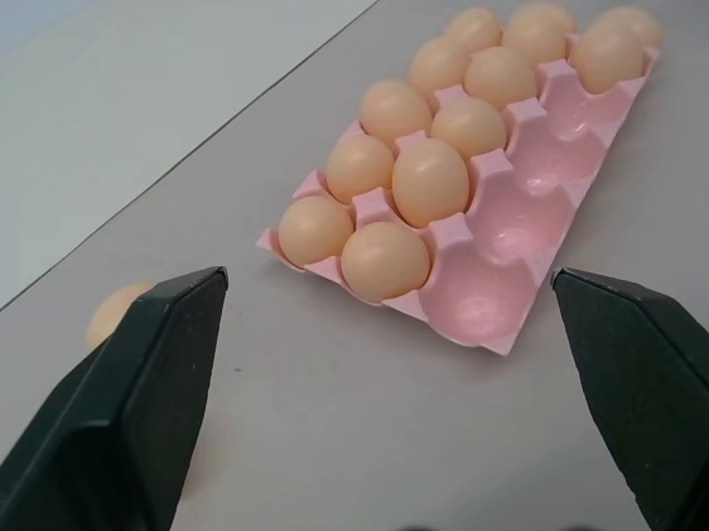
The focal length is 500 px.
Question: farther from camera: pixel (x=211, y=34) or pixel (x=100, y=252)?
Answer: pixel (x=211, y=34)

Question: From where this photo was taken, how far away is pixel (x=461, y=228), in centimetres? Round it.
Answer: 23

Question: Next: pixel (x=88, y=198) or pixel (x=322, y=192), which is closer to the camera?
Answer: pixel (x=322, y=192)

Question: What distance is there between pixel (x=88, y=198) and pixel (x=461, y=228), in centimetres? Round it.
Answer: 27

